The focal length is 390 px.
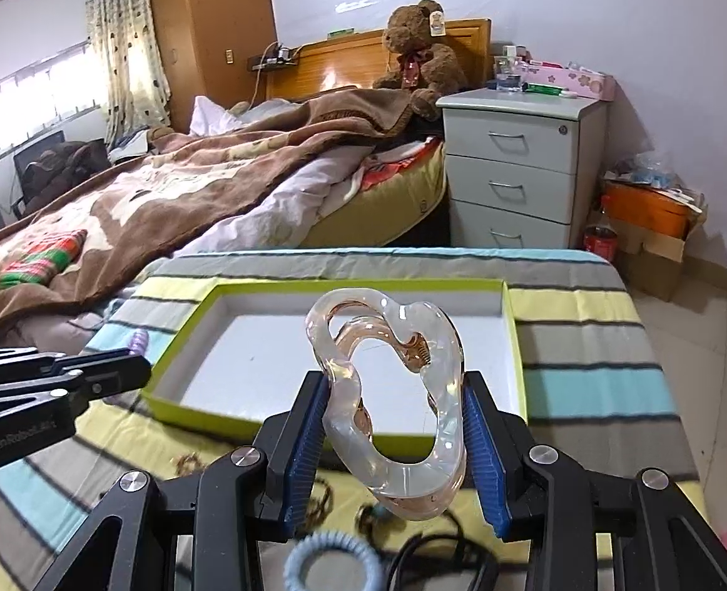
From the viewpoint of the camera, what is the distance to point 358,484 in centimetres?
21.6

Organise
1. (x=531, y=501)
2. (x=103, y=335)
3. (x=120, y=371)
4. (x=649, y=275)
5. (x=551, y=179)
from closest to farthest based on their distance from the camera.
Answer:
(x=531, y=501), (x=120, y=371), (x=103, y=335), (x=551, y=179), (x=649, y=275)

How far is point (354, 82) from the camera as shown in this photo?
163.8 cm

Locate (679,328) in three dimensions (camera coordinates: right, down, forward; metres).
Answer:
(0.922, 0.105, 0.849)

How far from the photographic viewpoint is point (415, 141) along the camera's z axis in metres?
1.113

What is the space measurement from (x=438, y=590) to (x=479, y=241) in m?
1.063

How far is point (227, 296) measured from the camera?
14.74 inches

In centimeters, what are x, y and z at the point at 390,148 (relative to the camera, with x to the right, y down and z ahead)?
(7.7, -43.7, 108.4)

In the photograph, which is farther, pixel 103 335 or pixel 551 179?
pixel 551 179

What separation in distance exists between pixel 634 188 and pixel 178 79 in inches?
100.02

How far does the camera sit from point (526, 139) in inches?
33.23

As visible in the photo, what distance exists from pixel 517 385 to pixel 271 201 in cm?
65.2

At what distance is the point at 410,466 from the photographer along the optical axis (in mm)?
98

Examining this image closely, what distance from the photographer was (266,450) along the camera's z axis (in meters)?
0.081

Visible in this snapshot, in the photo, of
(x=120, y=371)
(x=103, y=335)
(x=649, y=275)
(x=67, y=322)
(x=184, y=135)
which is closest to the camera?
(x=120, y=371)

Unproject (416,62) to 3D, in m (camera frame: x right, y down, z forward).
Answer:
(0.162, -0.752, 1.076)

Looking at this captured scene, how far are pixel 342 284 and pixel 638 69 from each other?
1.245 metres

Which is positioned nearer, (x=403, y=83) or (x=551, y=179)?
(x=551, y=179)

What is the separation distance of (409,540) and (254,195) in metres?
0.827

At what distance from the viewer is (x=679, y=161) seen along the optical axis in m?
0.883

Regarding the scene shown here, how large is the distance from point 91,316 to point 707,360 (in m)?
1.431

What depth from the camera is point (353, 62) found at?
1.576 metres

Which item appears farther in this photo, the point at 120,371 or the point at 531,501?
the point at 120,371
